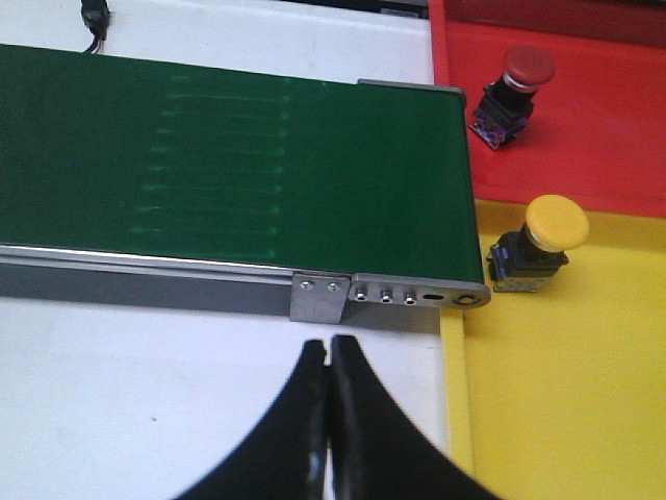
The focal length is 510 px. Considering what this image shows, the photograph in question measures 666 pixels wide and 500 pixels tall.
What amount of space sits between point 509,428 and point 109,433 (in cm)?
23.7

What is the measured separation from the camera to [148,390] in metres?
0.310

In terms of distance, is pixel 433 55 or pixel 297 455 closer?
pixel 297 455

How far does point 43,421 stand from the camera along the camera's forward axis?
0.296 m

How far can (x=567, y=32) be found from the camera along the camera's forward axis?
0.517 meters

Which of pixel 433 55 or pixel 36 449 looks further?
pixel 433 55

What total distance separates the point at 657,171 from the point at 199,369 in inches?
15.80

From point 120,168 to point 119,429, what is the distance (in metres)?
0.151

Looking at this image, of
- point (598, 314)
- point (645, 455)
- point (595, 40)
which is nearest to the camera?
point (645, 455)

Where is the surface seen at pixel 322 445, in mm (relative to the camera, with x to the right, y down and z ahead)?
(-1, 31, 77)

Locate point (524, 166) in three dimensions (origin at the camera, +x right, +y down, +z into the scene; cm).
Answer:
(16.2, -5.9, 42.6)

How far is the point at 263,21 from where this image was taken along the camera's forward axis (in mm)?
488

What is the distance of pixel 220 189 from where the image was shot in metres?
0.303

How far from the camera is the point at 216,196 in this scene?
0.985 ft

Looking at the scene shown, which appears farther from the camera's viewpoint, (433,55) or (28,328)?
(433,55)

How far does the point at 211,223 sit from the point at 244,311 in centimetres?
7.6

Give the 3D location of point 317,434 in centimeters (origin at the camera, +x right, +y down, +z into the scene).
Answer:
(-0.2, 3.0, 7.8)

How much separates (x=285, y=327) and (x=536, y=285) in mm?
173

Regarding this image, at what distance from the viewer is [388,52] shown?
484 mm

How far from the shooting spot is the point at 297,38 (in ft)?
1.579

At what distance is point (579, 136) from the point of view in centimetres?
44.9

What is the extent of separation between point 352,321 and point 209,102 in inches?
6.77

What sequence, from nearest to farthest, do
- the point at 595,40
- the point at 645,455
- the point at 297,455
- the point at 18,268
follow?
the point at 297,455 → the point at 18,268 → the point at 645,455 → the point at 595,40
